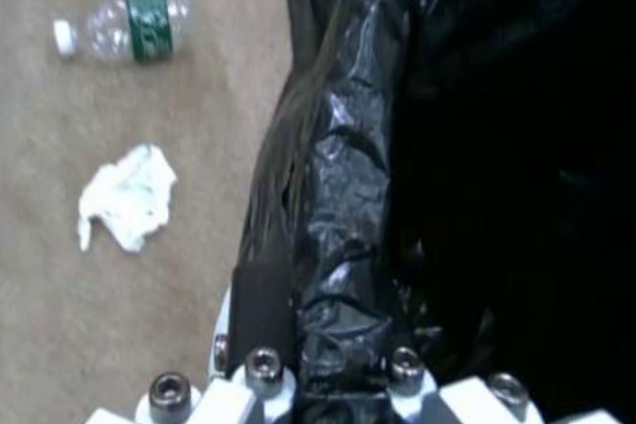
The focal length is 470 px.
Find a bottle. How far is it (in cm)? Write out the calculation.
Location: (143, 28)
Edge pixels: (55, 38), (188, 22)
Apparent size = √((188 − 55)² + (38 − 22)²) = 134 px
Actual size ≈ 16.9 cm
Distance from the camera = focal length × actual size ÷ apparent size = 470 × 16.9 ÷ 134 = 59.3 cm
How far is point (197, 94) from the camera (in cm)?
63.4
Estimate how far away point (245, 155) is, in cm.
61.1
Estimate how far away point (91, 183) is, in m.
0.550
